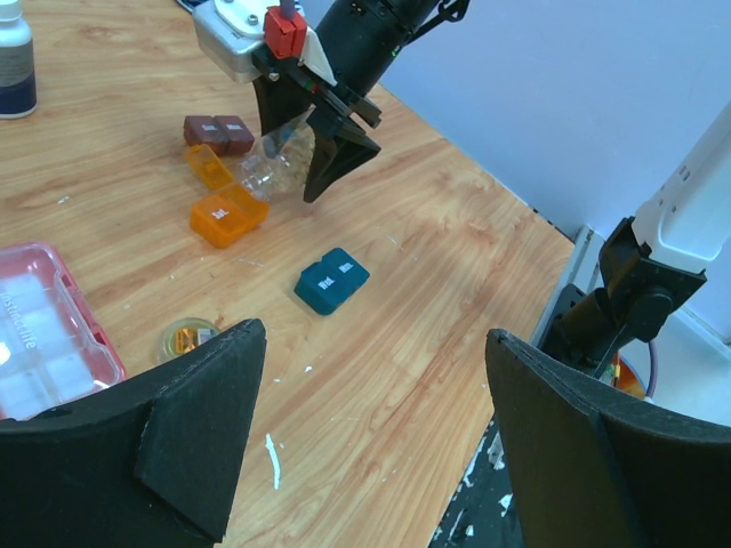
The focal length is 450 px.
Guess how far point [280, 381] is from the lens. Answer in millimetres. Roughly 311 millimetres.
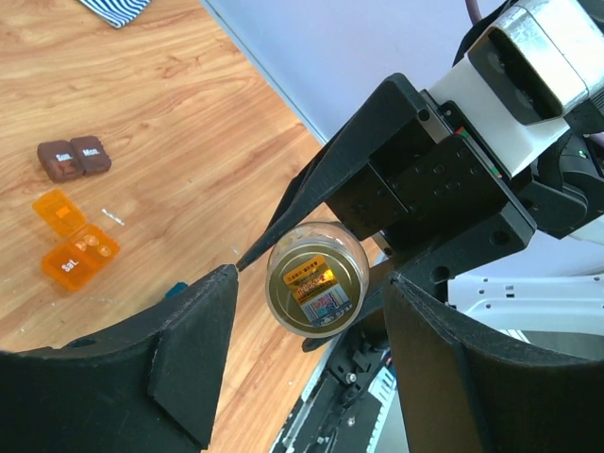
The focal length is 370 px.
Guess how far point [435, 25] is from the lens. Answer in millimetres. Roughly 563 millimetres.
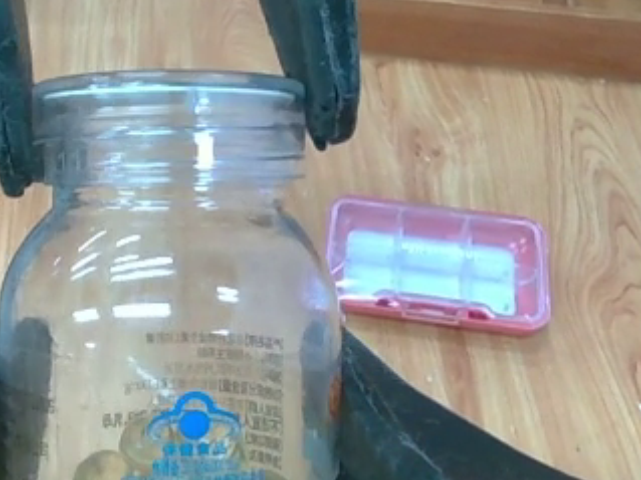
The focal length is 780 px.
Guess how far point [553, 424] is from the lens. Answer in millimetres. Roughly 393 millimetres.
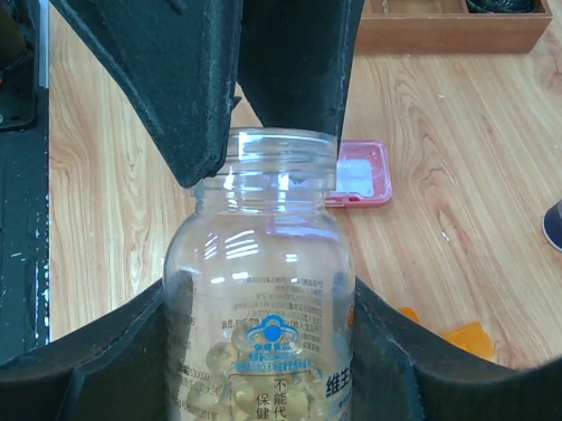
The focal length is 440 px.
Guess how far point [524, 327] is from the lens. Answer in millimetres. Roughly 356 millimetres.
